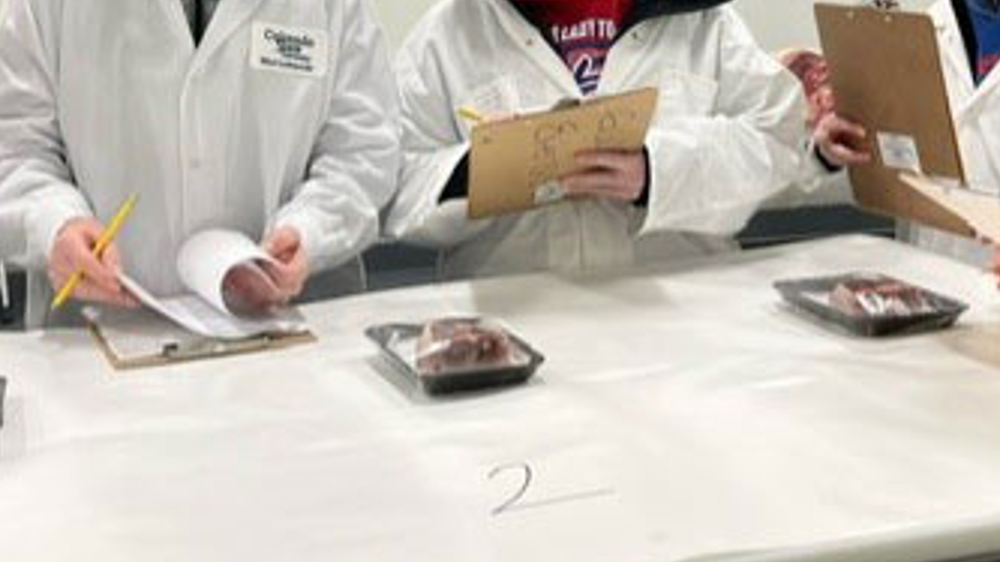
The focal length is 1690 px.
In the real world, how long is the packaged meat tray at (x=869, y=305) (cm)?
19.8 cm
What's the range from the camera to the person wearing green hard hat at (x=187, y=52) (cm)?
206.2 cm
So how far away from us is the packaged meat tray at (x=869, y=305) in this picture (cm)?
182.9 cm
